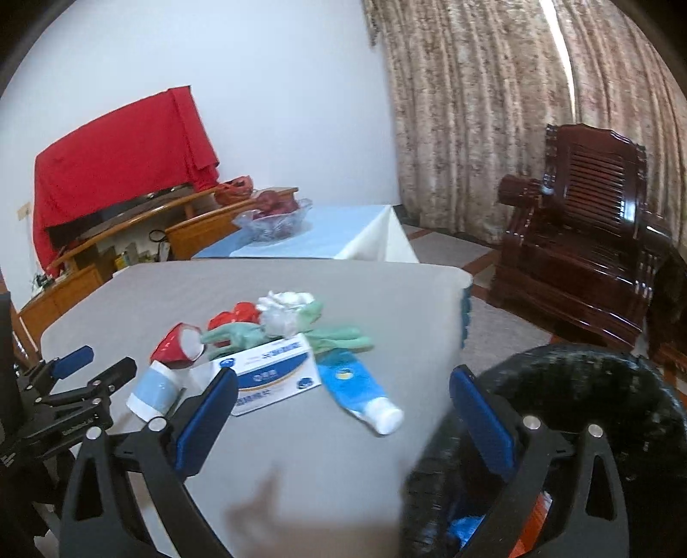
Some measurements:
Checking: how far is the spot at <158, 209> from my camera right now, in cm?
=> 104.9 centimetres
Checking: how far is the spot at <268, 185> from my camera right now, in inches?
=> 71.6 inches
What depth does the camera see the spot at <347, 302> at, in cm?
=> 41.7 centimetres
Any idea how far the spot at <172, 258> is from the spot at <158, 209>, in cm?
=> 43.2 centimetres
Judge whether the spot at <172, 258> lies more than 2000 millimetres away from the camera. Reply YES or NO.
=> NO
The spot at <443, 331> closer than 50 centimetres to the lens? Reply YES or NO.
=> YES
